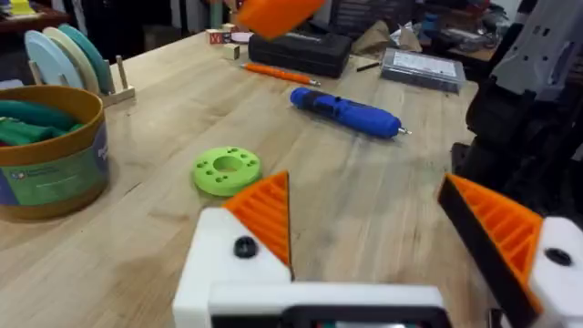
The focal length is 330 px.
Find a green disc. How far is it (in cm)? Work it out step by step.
Pixel: (226, 171)
Opposite edges: (193, 176), (260, 166)
Span in pixels = √((260 - 193)² + (176 - 166)²) = 68 px
Physical span ≈ 8.5 cm
Distance from the camera = focal length × physical span / span in pixels = 330 × 8.5 / 68 = 41.2 cm
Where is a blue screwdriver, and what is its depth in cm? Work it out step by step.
Pixel: (346, 110)
Opposite edges: (291, 96), (407, 132)
Span in pixels = √((407 - 291)² + (132 - 96)²) = 121 px
Physical span ≈ 21.7 cm
Distance from the camera = focal length × physical span / span in pixels = 330 × 21.7 / 121 = 59.2 cm
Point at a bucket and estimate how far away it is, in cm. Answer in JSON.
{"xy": [55, 155], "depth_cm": 31.1}
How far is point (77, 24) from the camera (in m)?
2.390
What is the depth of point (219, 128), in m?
0.543
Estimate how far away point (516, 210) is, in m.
0.166
